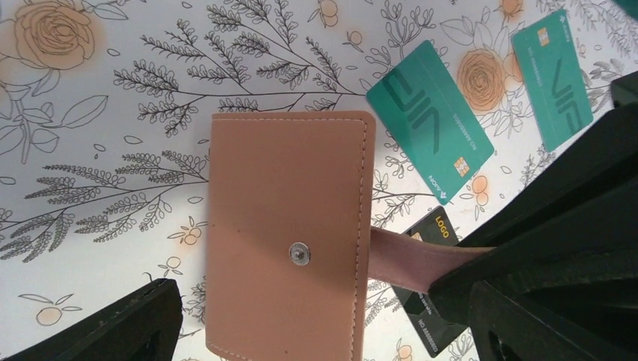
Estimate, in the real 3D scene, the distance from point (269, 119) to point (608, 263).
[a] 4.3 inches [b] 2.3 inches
a
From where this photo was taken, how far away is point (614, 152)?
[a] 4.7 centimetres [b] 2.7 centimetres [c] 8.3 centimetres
c
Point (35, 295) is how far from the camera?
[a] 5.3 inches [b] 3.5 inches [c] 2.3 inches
a
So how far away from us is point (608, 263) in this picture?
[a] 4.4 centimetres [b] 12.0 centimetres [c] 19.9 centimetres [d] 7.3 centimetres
d
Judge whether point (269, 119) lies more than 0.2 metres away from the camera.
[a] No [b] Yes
a
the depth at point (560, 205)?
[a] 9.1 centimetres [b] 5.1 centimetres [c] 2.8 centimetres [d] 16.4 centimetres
a
